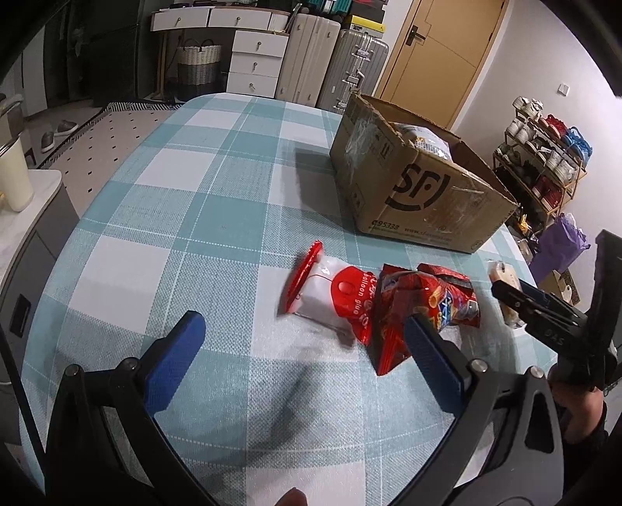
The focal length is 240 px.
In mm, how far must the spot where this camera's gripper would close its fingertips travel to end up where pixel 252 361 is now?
76

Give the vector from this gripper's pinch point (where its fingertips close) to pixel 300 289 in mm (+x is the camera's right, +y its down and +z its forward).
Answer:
(-4, 4, 72)

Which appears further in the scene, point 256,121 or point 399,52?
point 399,52

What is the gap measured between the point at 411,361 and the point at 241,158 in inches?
13.11

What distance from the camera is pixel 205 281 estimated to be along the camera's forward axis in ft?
0.644

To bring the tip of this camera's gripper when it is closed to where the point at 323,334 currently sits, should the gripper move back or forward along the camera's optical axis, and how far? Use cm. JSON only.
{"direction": "forward", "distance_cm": 6.4}

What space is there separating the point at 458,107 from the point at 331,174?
3003 mm

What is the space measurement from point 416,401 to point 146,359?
217mm

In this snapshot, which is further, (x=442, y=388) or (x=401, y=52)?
(x=401, y=52)

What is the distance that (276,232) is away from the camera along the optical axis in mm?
253

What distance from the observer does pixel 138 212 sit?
0.217 metres

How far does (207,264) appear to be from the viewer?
0.679 ft

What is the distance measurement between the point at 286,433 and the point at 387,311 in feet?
0.410

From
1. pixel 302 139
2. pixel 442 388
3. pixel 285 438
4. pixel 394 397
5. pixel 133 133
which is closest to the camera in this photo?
pixel 442 388

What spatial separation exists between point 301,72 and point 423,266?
6.220ft

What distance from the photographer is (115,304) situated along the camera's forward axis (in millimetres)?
153

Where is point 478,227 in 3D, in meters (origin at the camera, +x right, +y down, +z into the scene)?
(0.248, -0.023, 0.276)

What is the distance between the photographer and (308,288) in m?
0.189

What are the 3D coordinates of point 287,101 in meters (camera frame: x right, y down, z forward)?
(-0.145, -1.201, 1.750)

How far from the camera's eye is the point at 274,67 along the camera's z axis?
1.502 metres

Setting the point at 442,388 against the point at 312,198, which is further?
the point at 312,198

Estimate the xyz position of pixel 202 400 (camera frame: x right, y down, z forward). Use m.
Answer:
(-0.074, 0.113, 0.134)

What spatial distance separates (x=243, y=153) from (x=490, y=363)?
454 mm

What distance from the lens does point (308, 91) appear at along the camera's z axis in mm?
1680

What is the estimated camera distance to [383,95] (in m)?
2.159

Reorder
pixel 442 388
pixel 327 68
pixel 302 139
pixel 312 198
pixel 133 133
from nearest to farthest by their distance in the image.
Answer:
pixel 442 388 < pixel 312 198 < pixel 302 139 < pixel 133 133 < pixel 327 68

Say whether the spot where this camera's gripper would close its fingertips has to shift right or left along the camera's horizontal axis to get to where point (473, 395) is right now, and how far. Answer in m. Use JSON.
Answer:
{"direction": "right", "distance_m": 0.052}
